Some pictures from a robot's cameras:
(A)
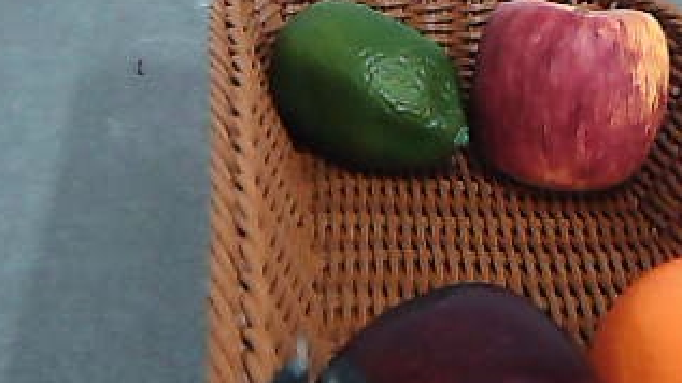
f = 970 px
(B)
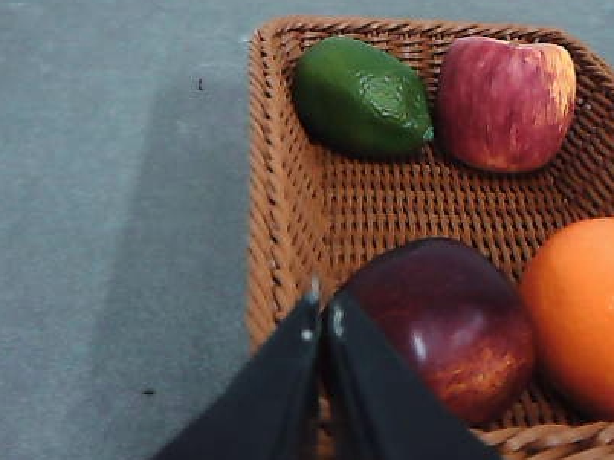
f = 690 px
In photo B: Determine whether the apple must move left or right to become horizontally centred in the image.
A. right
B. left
B
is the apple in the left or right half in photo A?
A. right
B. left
A
